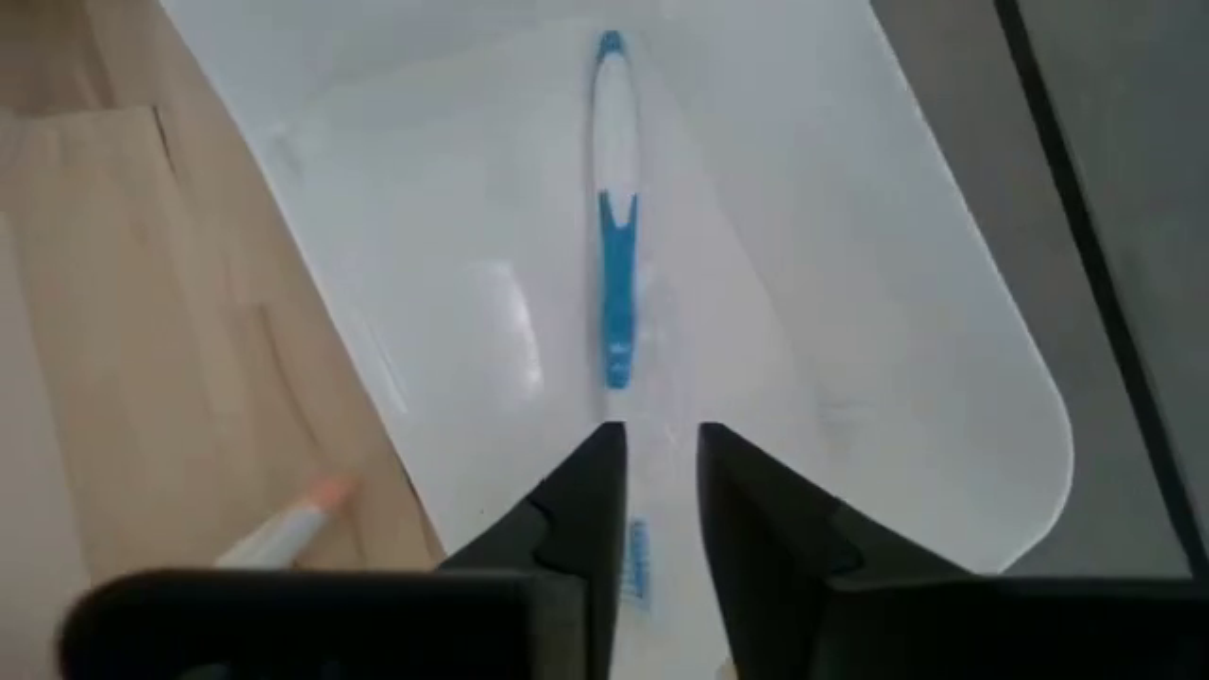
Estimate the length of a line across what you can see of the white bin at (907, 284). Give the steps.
Real size ≈ 16.0 cm
Edges: (369, 389), (925, 119)
Size in the image = √((925 - 369)² + (389 - 119)²) = 618 px
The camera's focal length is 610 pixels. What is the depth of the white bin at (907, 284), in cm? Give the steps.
Distance = focal length · real size / size in the image = 610 · 16.0 / 618 = 15.8 cm
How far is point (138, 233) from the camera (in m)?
0.17
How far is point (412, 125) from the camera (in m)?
0.19
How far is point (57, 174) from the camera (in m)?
0.16
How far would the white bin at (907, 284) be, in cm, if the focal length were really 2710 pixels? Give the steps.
Distance = focal length · real size / size in the image = 2710 · 16.0 / 618 = 70.2 cm
